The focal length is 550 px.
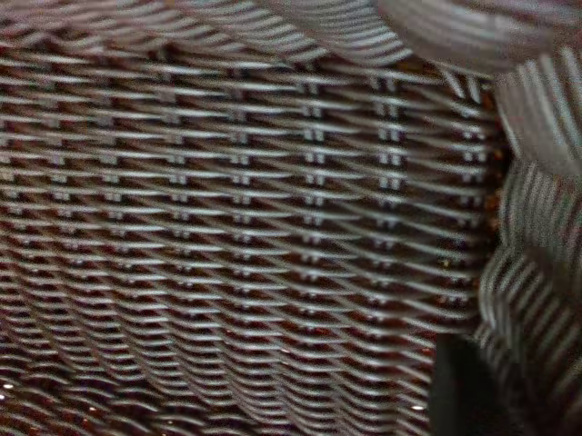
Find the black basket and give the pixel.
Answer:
[255, 236]

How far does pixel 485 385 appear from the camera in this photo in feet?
0.331
